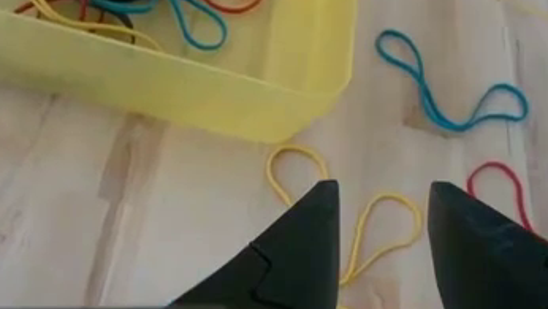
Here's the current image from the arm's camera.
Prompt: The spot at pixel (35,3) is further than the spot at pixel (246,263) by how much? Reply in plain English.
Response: The gap is 184 mm.

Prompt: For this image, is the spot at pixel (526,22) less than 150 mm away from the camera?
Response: no

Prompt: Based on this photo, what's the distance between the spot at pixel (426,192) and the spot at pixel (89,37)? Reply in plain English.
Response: Somewhere around 193 mm.

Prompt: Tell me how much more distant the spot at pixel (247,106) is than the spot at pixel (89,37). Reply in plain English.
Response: Depth difference is 33 mm.

